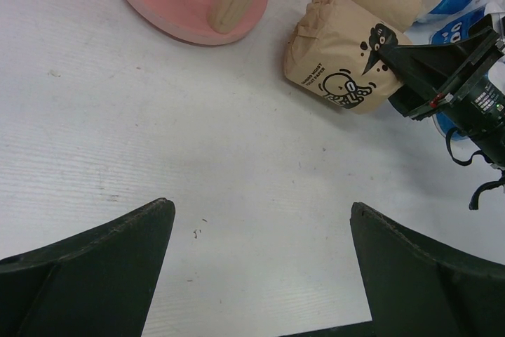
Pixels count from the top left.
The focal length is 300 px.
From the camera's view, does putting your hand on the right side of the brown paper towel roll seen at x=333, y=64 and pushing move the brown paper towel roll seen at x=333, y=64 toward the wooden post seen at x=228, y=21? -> yes
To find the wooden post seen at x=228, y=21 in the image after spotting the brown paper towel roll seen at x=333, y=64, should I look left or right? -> left
